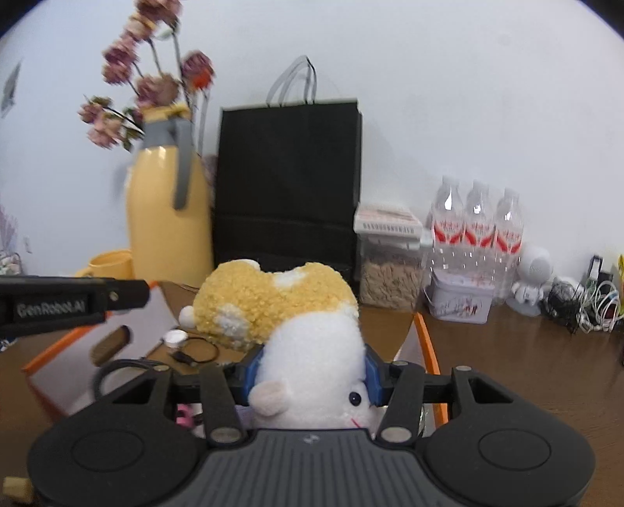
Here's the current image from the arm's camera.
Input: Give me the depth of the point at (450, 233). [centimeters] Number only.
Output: 46.5
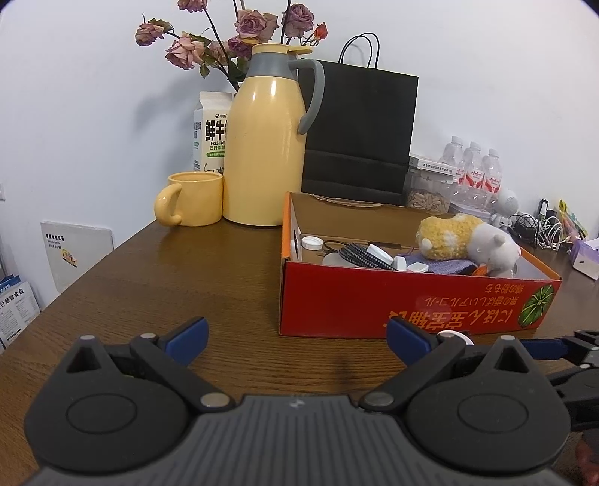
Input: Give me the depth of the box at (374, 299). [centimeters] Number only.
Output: 20.8
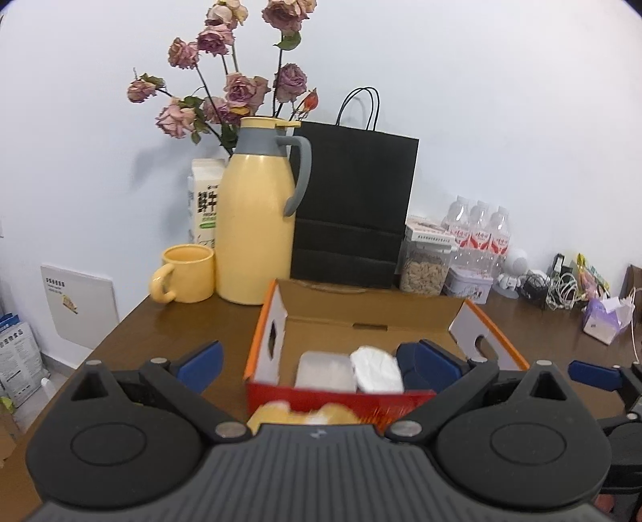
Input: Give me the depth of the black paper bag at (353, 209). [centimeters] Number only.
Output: 59.5
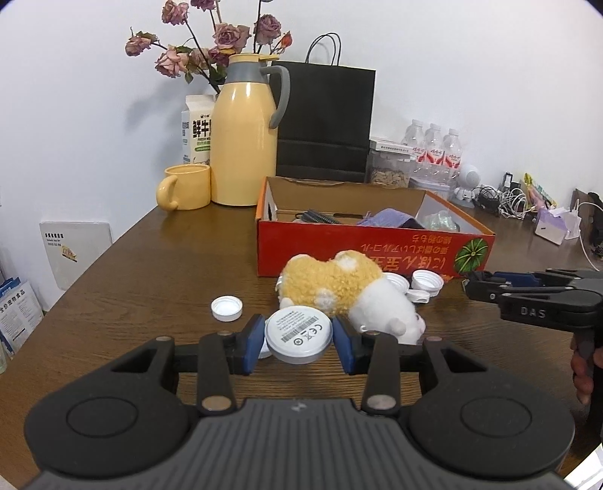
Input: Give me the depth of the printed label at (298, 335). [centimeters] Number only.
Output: 14.5
